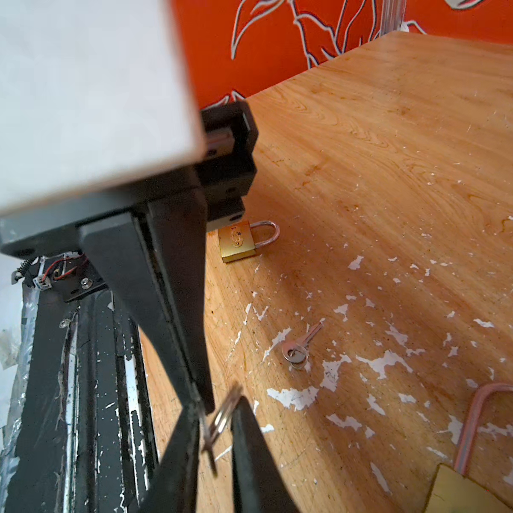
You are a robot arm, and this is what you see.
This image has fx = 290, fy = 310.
Turn the picture upside down. Is the brass padlock at (x=457, y=496) now to the left or right of the small silver key at (x=295, y=349)? Format: JSON
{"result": "left"}
In a camera frame with z pointing forward, is the z-offset from the small padlock at (x=238, y=246) to the brass padlock at (x=457, y=496) positive or negative? Format: JSON
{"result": "negative"}
If the image is given a quarter turn clockwise, would the brass padlock at (x=457, y=496) end up below or above the small silver key at (x=295, y=349)? Format: JSON
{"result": "below"}
If the camera moved only as far as the brass padlock at (x=457, y=496) is away, would it still fall short of the small padlock at (x=238, y=246)? Format: JSON
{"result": "yes"}
